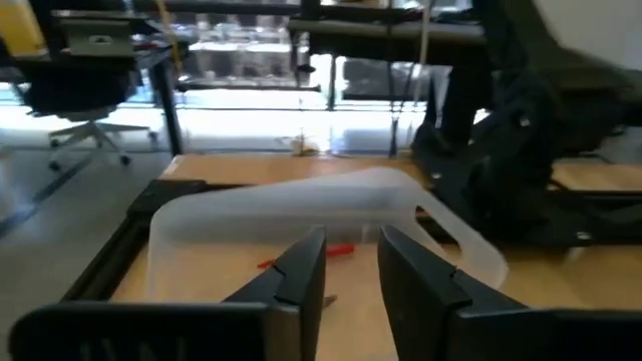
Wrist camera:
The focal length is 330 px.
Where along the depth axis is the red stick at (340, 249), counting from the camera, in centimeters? Maybe 29.5 cm.
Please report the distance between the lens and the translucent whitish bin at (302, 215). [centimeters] That's 27.9 cm.
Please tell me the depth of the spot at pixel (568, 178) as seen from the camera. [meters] Approximately 0.440 m.
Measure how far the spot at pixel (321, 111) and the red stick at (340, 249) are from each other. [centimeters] My estimate is 266.0 cm.
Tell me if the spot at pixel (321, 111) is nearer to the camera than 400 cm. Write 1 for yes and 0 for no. 1
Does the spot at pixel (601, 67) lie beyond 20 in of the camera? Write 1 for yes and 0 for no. 0
